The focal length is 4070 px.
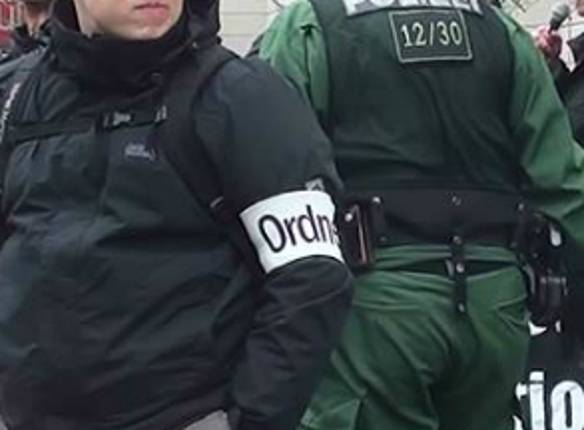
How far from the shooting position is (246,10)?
72525 mm

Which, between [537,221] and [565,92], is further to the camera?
[565,92]

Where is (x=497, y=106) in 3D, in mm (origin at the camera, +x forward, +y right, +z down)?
(8835, 445, -235)

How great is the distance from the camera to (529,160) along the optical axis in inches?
348

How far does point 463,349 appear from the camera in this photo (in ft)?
28.3

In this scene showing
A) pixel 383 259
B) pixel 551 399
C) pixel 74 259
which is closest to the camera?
pixel 74 259

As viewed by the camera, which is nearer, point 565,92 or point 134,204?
point 134,204

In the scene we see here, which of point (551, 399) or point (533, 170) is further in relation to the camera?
point (551, 399)

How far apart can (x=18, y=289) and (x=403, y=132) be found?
6.33ft

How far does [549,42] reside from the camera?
12.3 metres

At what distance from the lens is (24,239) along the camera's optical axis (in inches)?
275

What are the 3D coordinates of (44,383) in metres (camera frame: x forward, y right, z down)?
(6.80, -0.41, 0.28)

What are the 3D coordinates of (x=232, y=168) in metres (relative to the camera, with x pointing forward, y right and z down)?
(6.82, -0.10, -0.08)

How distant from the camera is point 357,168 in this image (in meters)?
8.75

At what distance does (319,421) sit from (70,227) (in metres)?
1.82

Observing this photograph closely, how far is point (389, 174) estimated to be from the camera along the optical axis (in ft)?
28.6

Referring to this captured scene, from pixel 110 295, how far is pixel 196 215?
235 millimetres

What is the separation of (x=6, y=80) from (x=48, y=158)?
0.47 metres

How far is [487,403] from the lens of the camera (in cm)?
882

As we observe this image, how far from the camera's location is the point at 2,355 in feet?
22.7

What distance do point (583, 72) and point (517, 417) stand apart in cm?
246

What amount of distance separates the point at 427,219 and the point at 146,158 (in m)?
1.91

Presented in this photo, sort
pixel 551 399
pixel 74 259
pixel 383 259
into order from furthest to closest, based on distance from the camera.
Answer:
pixel 551 399 → pixel 383 259 → pixel 74 259
